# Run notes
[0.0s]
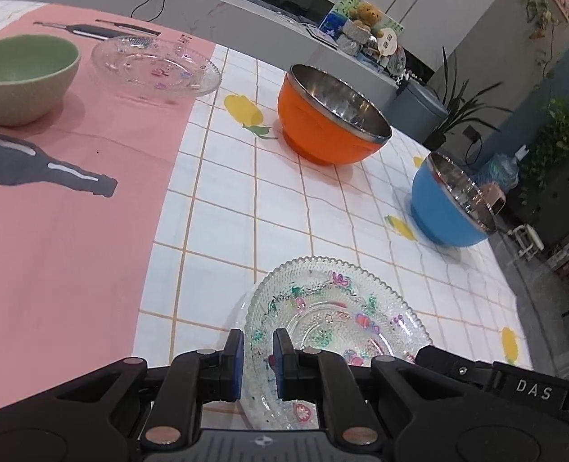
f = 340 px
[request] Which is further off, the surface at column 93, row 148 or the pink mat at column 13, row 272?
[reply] The surface at column 93, row 148 is further away.
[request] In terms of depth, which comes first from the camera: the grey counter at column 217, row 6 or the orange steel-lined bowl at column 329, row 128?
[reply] I'd say the orange steel-lined bowl.
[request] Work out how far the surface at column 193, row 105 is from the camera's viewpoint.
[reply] The camera is 0.308 m from the surface at column 193, row 105.
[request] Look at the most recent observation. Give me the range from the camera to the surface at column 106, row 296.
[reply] 0.156 m from the camera.
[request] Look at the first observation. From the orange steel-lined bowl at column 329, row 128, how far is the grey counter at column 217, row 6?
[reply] approx 1.237 m
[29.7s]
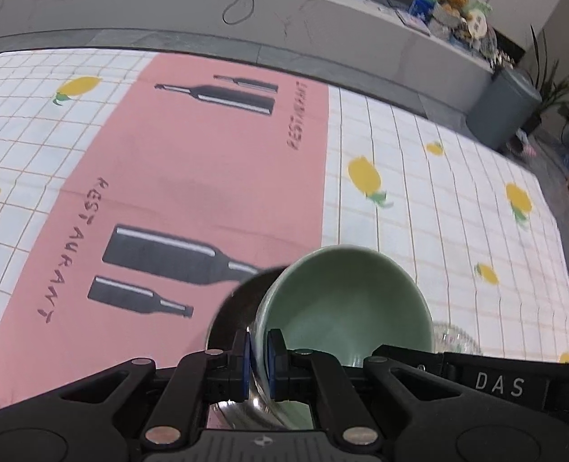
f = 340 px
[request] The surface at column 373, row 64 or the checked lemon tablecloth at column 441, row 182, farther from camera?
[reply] The surface at column 373, row 64 is deeper.
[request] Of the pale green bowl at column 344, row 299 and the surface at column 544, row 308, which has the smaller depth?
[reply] The pale green bowl at column 344, row 299, I think.
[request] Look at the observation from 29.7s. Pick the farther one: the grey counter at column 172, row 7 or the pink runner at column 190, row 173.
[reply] My answer is the grey counter.
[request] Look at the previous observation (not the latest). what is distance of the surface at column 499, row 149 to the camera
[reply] Somewhere near 2.118 m.
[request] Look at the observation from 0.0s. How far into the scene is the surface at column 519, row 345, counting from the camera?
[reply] Maybe 0.372 m.
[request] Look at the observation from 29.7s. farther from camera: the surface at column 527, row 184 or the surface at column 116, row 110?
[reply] The farther one is the surface at column 527, row 184.
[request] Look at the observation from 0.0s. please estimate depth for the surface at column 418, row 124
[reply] About 1.438 m.
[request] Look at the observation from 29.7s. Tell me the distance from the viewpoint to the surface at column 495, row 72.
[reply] That's 1.246 m.
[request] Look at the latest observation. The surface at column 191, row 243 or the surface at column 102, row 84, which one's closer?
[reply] It's the surface at column 191, row 243.
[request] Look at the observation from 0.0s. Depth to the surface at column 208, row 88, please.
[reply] 0.343 m from the camera.
